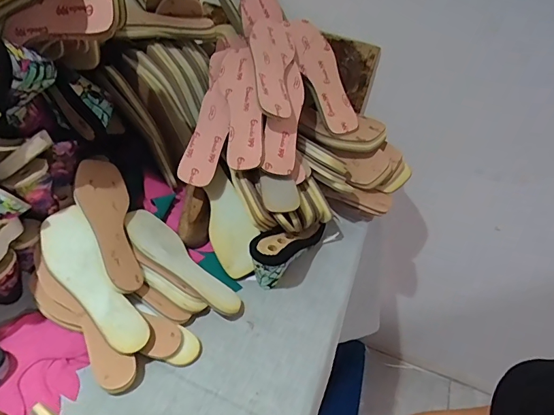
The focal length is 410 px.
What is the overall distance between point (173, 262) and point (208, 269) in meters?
0.07

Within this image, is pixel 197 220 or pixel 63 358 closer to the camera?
pixel 63 358

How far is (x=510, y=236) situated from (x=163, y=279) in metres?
0.76

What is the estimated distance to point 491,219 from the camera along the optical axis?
91.0cm

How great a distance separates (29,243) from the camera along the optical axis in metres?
0.59

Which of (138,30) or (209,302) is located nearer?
(209,302)

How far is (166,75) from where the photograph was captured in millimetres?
708

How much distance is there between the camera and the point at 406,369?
137.9 centimetres

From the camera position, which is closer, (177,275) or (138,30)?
(177,275)

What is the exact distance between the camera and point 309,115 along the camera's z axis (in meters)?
0.81

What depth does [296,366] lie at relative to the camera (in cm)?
58.8

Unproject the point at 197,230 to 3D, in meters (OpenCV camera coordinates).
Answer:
(-0.131, 0.039, 0.682)

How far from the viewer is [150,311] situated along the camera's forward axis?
588 millimetres

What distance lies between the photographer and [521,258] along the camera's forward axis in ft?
3.17

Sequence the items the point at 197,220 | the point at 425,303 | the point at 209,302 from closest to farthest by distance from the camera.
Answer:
the point at 209,302 → the point at 197,220 → the point at 425,303

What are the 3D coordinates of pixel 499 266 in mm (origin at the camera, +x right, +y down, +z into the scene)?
(541, 143, 1007)

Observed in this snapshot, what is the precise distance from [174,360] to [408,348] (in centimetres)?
90.2

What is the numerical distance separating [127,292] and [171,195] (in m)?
0.24

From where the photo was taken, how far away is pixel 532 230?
2.919 feet

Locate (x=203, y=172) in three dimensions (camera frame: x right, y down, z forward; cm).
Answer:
(-11.5, -5.5, 64.9)

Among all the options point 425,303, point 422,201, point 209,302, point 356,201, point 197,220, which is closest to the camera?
point 209,302

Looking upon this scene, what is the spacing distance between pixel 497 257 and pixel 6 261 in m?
0.99

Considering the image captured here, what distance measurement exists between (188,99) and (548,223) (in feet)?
2.50
